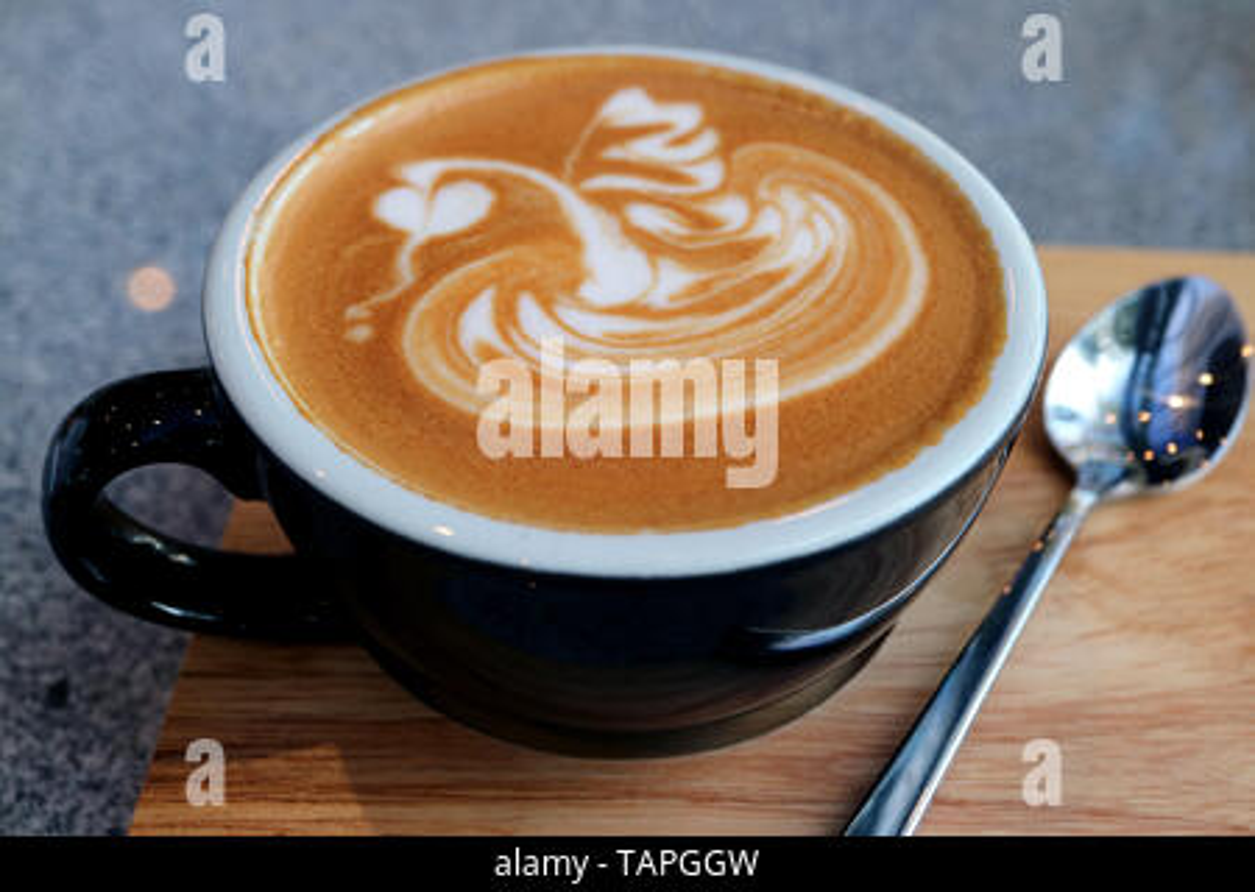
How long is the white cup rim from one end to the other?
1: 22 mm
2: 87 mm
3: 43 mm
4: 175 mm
2

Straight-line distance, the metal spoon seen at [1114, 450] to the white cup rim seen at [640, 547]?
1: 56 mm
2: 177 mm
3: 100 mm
3

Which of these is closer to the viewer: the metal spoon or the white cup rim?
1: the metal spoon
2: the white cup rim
2

